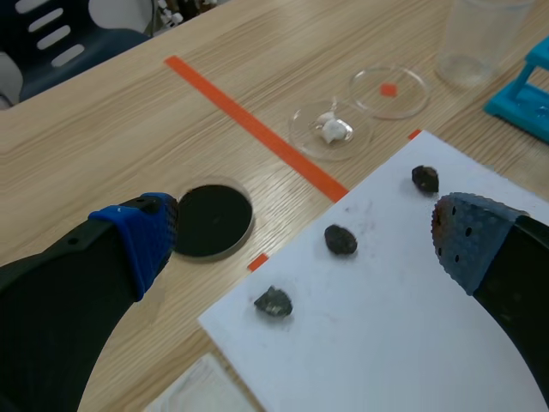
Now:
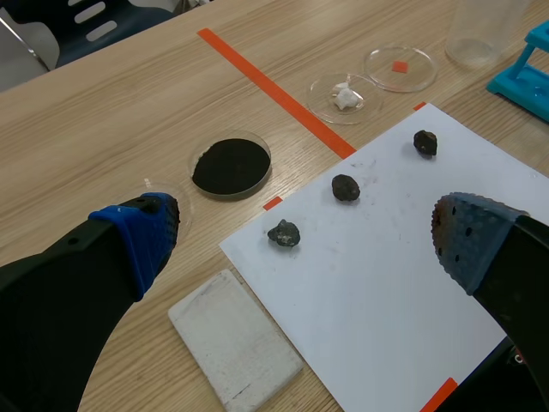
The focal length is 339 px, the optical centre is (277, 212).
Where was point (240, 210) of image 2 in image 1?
[221, 273]
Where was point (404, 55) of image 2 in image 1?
[392, 76]
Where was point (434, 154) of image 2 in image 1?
[436, 191]
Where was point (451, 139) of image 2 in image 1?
[453, 171]
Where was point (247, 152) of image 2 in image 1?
[225, 201]
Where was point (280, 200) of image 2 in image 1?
[266, 258]
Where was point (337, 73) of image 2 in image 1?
[321, 100]
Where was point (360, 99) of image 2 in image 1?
[348, 129]
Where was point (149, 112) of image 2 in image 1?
[113, 157]
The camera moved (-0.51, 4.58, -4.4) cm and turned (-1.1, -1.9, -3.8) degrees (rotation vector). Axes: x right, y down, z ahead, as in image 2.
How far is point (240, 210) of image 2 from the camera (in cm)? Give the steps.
Match in image 1: (221, 273)
Lens distortion: small
Without the rotation = (221, 273) rotated by (1.1, 1.9, 3.8) degrees = (229, 263)
Disparity in y = 263 - 210 = 53 px
Pixels from centre = 263 - 212 = 51 px
Depth = (focal length × move down - pixels from centre × move ahead) / disparity = (339 × 4.58 - 51 × (-4.4)) / 53 = (1552.62 - (-224.4)) / 53 = 1777.02 / 53 = 33.5 cm
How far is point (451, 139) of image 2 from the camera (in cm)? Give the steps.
Match in image 1: (453, 171)
Lens distortion: small
Without the rotation = (453, 171) rotated by (1.1, 1.9, 3.8) degrees = (471, 176)
Disparity in y = 176 - 139 = 37 px
Pixels from centre = 176 - 212 = -36 px
Depth = (focal length × move down - pixels from centre × move ahead) / disparity = (339 × 4.58 - (-36) × (-4.4)) / 37 = (1552.62 - 158.4) / 37 = 1394.22 / 37 = 37.7 cm
